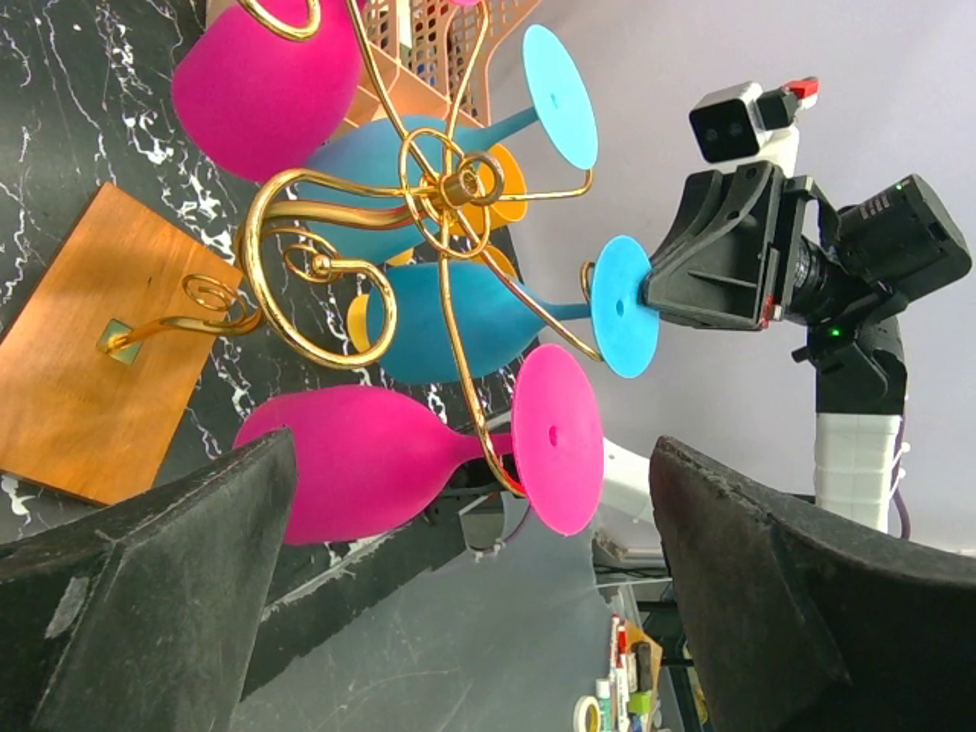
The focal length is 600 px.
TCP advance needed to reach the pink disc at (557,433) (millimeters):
56
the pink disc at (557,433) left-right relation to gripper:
right
